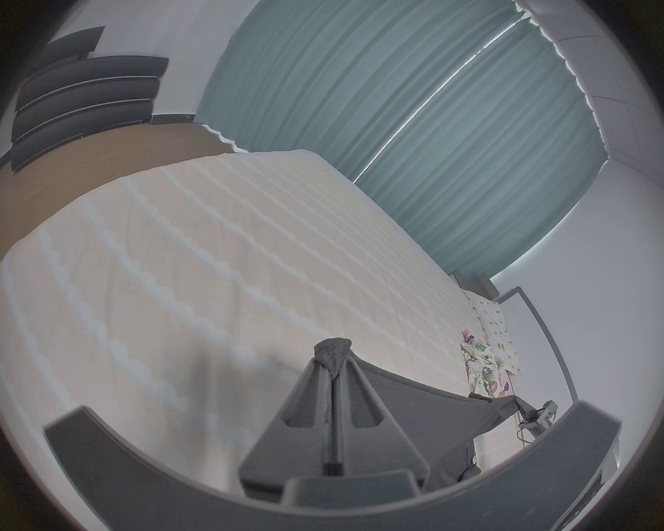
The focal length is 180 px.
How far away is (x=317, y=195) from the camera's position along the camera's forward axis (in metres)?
0.572

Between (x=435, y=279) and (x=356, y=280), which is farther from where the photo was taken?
(x=435, y=279)

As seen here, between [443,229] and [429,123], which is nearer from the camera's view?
[429,123]

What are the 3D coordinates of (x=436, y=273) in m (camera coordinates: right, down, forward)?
(0.647, 0.048, 1.006)

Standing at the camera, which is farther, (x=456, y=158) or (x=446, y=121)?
(x=456, y=158)

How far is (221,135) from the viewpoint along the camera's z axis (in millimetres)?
1340

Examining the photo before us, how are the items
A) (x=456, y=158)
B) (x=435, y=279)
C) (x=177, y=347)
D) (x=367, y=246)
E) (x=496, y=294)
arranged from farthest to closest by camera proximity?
(x=496, y=294), (x=456, y=158), (x=435, y=279), (x=367, y=246), (x=177, y=347)

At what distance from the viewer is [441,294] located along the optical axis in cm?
80.4

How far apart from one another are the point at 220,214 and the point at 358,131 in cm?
129.1

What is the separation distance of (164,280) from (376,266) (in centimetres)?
47.0

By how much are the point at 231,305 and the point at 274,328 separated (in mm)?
60

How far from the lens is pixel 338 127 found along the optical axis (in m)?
1.135

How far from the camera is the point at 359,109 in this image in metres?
1.027

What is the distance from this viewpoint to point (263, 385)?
16.3 cm

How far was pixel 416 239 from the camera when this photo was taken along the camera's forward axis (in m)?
1.521

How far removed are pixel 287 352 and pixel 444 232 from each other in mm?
1663

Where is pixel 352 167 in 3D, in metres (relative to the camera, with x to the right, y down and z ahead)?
(0.170, -0.750, 1.278)

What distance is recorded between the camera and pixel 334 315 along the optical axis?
11.48 inches

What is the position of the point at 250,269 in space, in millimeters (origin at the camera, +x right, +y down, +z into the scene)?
(-116, 6, 246)

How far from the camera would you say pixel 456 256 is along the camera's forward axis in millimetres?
1535

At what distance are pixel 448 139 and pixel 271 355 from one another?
158.7 centimetres

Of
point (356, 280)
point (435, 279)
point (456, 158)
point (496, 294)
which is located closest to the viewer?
point (356, 280)

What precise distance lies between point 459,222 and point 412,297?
1.264 metres
